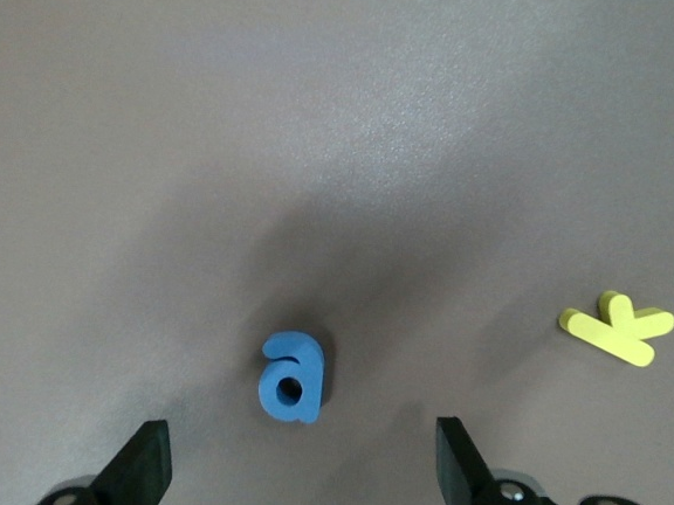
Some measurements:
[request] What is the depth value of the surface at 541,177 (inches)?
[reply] ~6.4 inches.
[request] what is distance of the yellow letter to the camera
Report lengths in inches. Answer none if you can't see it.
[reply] ~6.3 inches.
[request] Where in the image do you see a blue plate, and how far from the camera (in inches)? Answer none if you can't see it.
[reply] none
